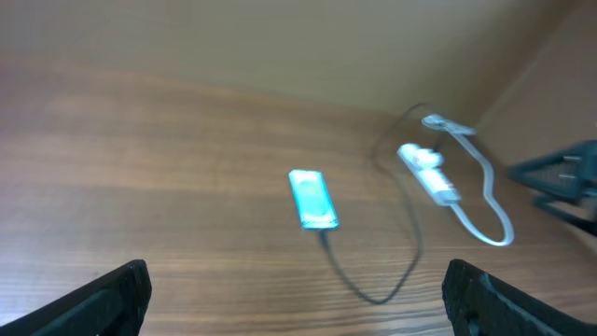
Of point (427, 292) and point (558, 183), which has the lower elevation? Point (427, 292)
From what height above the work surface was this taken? Around 16.2 inches
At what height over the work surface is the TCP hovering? Around 12.8 inches
